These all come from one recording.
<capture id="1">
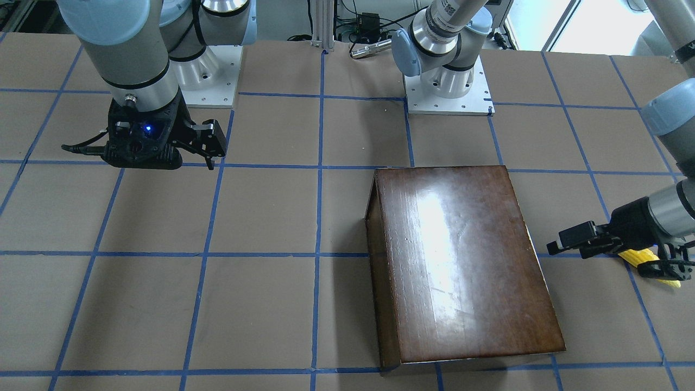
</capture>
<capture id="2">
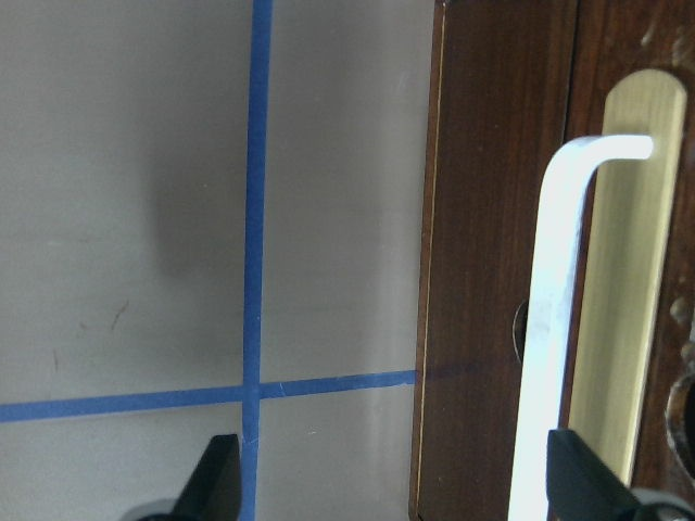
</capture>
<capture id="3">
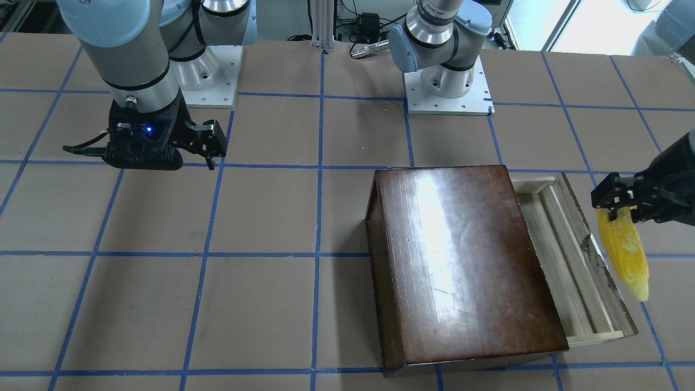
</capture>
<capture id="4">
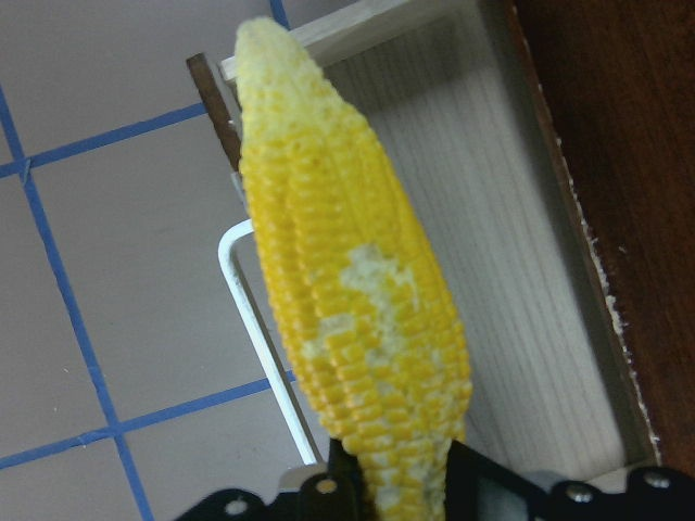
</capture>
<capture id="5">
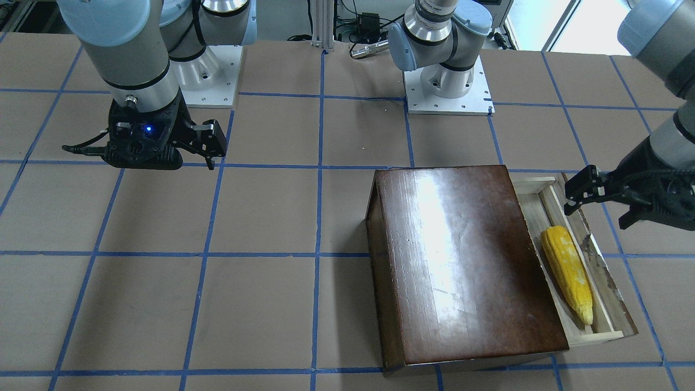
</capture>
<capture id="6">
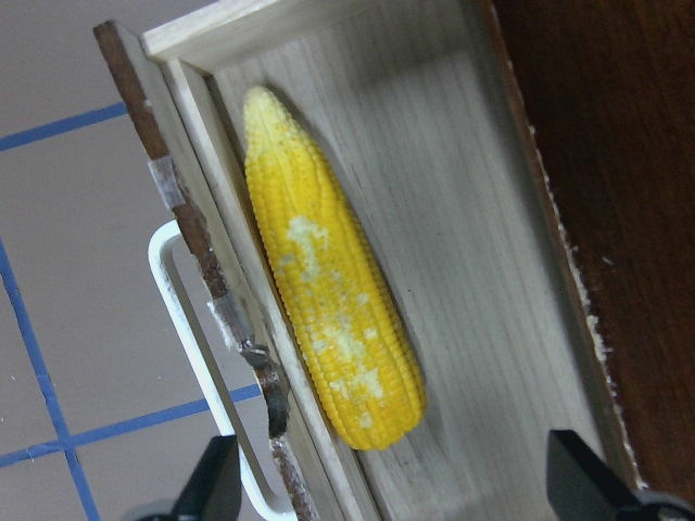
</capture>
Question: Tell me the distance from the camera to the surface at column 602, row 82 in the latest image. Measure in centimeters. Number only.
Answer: 17.8

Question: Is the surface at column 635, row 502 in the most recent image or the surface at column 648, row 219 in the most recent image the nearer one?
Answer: surface at column 635, row 502 in the most recent image

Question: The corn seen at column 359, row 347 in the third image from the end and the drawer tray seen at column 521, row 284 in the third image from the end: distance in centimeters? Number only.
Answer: 21.8

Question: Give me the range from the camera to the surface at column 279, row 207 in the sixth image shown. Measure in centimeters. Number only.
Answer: 22.7

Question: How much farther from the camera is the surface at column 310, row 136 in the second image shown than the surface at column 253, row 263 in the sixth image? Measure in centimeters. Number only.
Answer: 4.8

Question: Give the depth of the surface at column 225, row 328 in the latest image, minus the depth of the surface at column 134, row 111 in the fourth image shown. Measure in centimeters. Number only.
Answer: -21.0

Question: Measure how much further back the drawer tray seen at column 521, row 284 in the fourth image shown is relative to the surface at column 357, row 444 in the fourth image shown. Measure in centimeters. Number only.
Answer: 18.9

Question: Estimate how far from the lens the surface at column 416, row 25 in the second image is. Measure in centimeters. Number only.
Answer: 29.3

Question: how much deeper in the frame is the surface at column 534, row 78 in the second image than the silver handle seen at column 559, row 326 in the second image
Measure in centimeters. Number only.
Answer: 5.2

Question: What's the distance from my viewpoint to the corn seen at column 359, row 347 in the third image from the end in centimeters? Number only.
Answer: 12.1

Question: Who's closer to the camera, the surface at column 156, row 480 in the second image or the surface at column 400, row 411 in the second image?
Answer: surface at column 156, row 480 in the second image

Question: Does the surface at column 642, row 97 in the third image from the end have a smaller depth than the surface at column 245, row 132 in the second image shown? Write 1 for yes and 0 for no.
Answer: 1

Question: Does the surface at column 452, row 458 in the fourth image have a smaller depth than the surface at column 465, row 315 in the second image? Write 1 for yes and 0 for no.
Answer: 1

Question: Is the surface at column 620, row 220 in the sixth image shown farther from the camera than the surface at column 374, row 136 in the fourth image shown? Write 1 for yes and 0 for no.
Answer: 1

